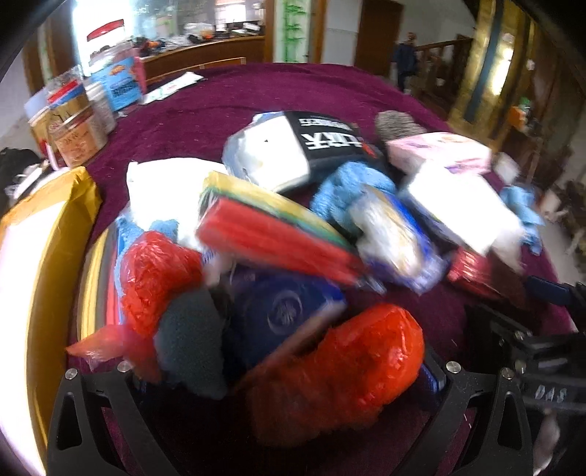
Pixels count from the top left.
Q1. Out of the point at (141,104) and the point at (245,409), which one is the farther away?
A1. The point at (141,104).

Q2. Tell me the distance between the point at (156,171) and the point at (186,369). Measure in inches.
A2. Approx. 5 inches.

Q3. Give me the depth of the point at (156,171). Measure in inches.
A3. Approx. 5 inches.

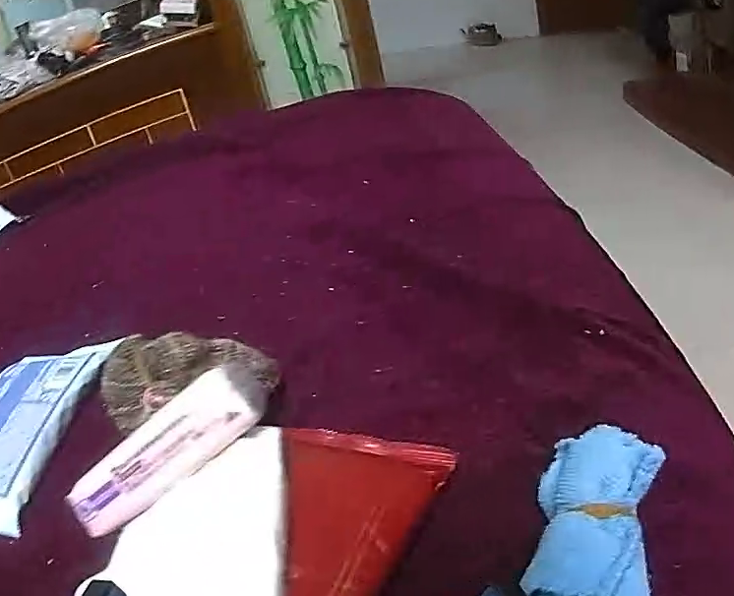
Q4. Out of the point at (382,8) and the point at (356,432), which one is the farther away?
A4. The point at (382,8).

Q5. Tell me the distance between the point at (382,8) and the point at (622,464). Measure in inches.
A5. Approx. 171 inches.

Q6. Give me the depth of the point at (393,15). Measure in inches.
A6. Approx. 158 inches.

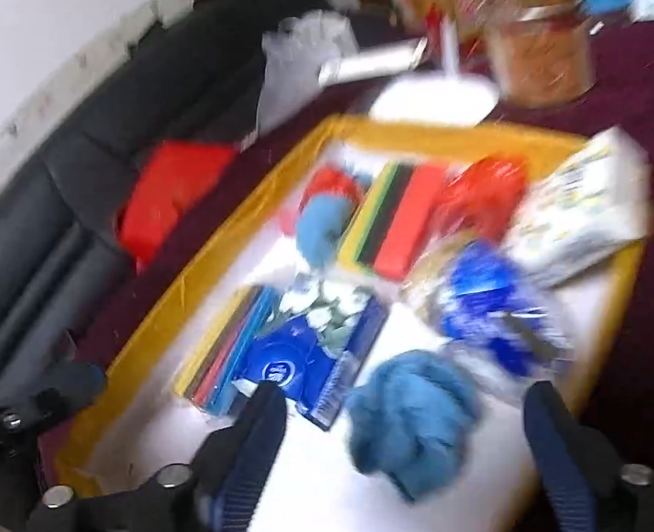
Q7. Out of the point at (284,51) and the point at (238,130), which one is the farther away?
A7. The point at (238,130).

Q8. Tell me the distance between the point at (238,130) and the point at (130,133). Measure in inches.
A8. Approx. 12 inches.

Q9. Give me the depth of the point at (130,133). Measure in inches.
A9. Approx. 41 inches.

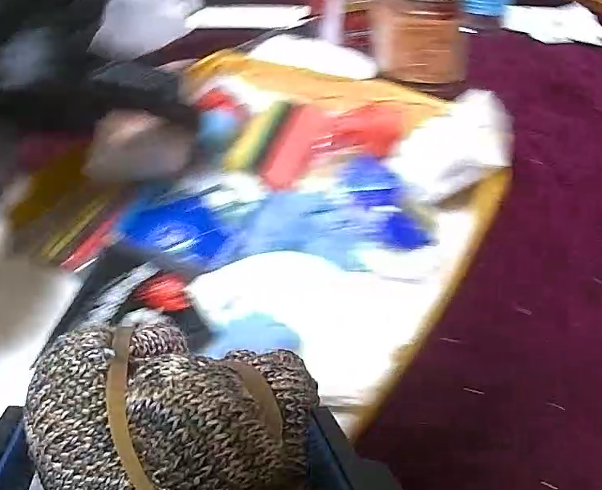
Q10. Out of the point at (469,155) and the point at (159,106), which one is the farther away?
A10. The point at (469,155).

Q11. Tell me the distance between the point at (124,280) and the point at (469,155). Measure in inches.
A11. Approx. 7 inches.

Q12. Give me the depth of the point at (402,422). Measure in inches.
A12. Approx. 8 inches.

